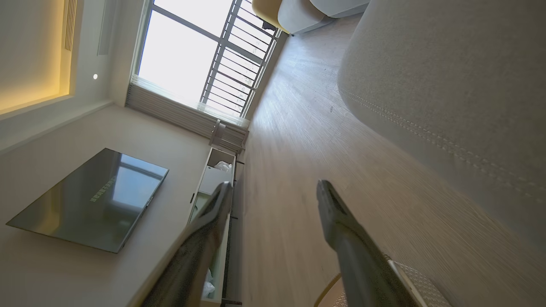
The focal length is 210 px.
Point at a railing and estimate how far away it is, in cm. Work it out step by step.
Location: (247, 43)
Edges: (216, 48), (265, 66)
Span in the image = √((265 − 216)² + (66 − 48)²) = 52 px
Real span ≈ 78.0 cm
Depth = focal length × real span ÷ span in the image = 210 × 78.0 ÷ 52 = 315.0 cm
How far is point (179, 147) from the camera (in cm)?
302.0
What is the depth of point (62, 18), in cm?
204.8
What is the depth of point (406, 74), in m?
0.23
